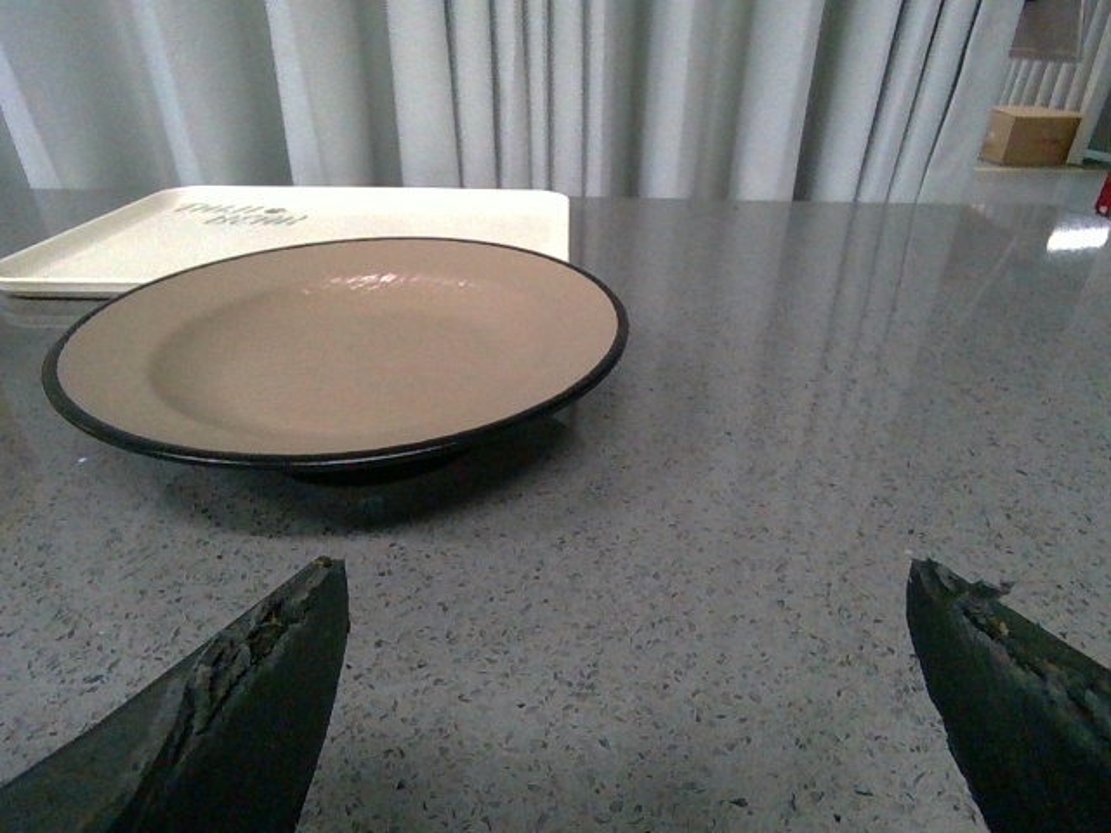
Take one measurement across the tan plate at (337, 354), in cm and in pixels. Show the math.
Physical size: about 20.8 cm
Edge pixels: (43, 380), (625, 330)
Size in the image = sqrt((625 - 43)^2 + (380 - 330)^2) = 584 px
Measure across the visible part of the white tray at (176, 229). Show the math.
Physical size: about 41.7 cm
Edge pixels: (18, 252), (568, 207)
Size in the image = sqrt((568 - 18)^2 + (252 - 207)^2) = 552 px
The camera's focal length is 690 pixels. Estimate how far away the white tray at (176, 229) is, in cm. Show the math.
Depth = focal length * physical size / size in the image = 690 * 41.7 / 552 = 52.1 cm
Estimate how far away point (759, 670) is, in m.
0.19
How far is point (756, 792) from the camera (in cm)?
16.2
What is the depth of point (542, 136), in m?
0.67
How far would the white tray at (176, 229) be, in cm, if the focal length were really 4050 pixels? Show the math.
Depth = focal length * physical size / size in the image = 4050 * 41.7 / 552 = 306.0 cm
